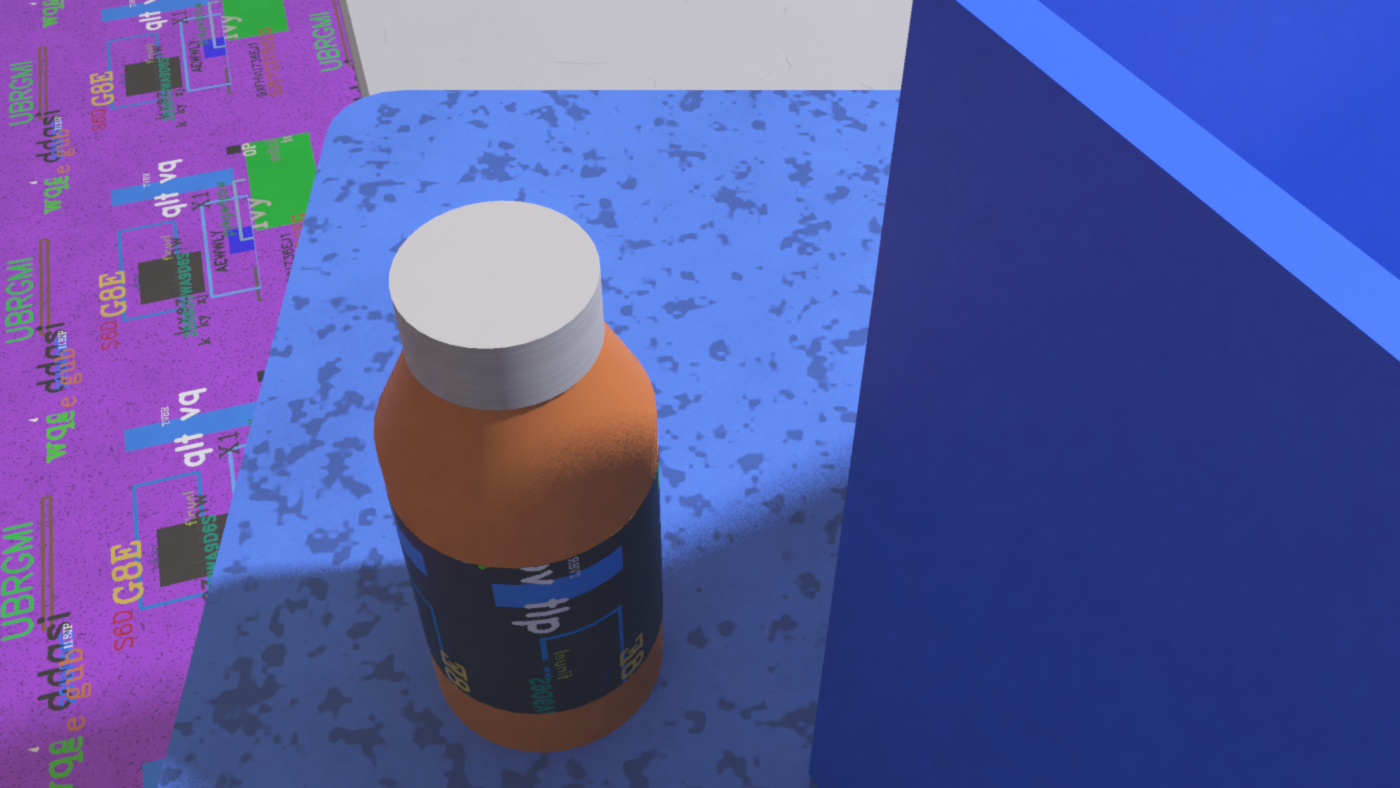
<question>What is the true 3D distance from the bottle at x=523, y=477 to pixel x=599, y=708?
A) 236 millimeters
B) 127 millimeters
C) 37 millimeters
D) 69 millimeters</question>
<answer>D</answer>
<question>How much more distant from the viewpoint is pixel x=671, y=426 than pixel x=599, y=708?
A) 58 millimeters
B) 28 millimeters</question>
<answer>A</answer>
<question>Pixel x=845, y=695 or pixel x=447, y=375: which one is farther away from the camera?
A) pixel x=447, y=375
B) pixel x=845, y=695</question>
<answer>B</answer>
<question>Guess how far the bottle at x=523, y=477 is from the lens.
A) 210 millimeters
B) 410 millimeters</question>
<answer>A</answer>
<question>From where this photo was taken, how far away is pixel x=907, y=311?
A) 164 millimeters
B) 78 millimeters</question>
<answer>A</answer>
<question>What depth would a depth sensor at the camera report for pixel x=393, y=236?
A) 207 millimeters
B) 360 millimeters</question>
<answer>B</answer>
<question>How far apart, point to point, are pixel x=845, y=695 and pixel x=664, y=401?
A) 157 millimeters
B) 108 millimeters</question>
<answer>B</answer>
